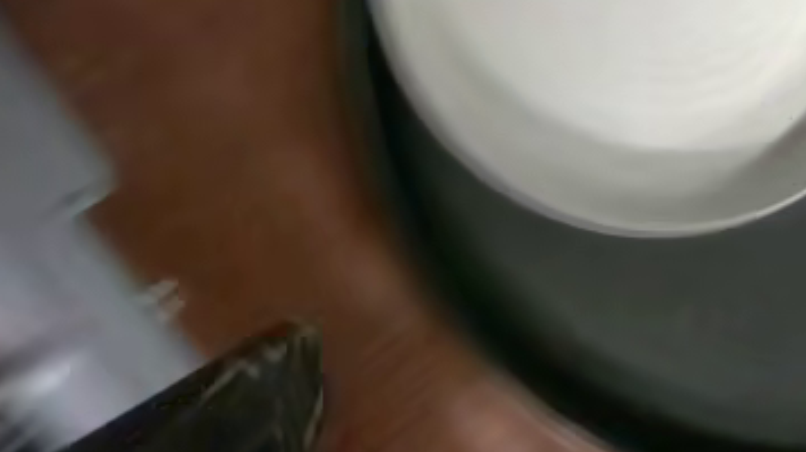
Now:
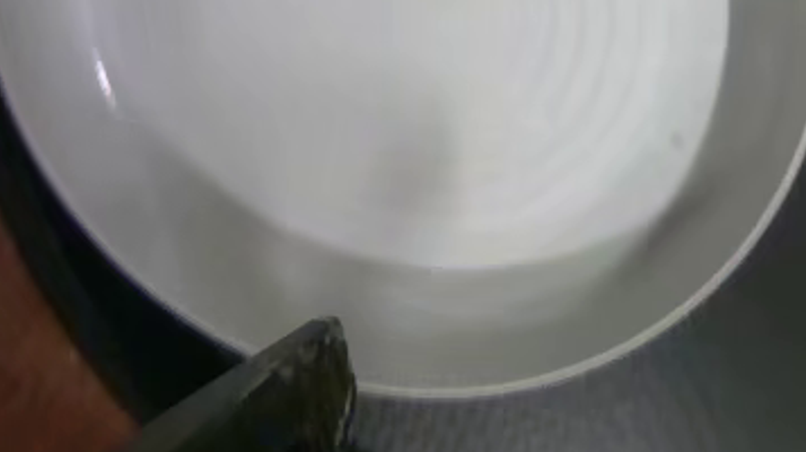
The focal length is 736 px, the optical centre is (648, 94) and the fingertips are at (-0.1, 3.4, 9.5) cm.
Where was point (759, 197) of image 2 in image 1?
out of view
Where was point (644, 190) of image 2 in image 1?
[780, 111]
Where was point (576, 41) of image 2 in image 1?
out of view
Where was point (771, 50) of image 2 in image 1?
out of view
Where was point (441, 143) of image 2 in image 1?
[646, 49]
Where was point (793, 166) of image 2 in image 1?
out of view
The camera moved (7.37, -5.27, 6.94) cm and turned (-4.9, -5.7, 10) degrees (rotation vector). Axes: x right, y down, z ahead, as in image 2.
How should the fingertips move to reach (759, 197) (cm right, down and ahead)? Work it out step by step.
In image 1: out of view, so can't triangulate
Depth ≈ 17.7 cm
Right of the camera = (x - centre x) · depth / focal length = (759 - 648) · 17.7 / 736 = 2.7 cm
Down from the camera = (y - centre y) · depth / focal length = (197 - 94) · 17.7 / 736 = 2.5 cm
From the fingertips = (right, down, depth) - fingertips = (2.7, 2.5, 17.7) - (-0.1, 3.4, 9.5) = (2.8, -0.9, 8.2) cm
If I closed now, would that point be between the fingertips? no
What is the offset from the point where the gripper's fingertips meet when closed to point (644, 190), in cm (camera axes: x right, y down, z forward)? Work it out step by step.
In image 1: (780, 111)
Lens distortion: small
Corrected for the turn = (780, 111) rotated by (4.9, 5.7, -10) degrees = (853, 18)
Shift in x = 853 - 644 = 209 px
Pixels from centre = 853 - 648 = 205 px
Depth = (focal length · move right - pixels from centre · move ahead) / shift = (736 · 7.37 - 205 · 6.94) / 209 = (5424.32 - 1422.7) / 209 = 4001.62 / 209 = 19.1 cm
Right of the camera = (x - centre x) · depth / focal length = (644 - 648) · 19.1 / 736 = -0.1 cm
Down from the camera = (y - centre y) · depth / focal length = (190 - 94) · 19.1 / 736 = 2.5 cm
From the fingertips = (right, down, depth) - fingertips = (-0.1, 2.5, 19.1) - (-0.1, 3.4, 9.5) = (0.0, -0.9, 9.6) cm
If I closed now, would that point be between the fingertips? no
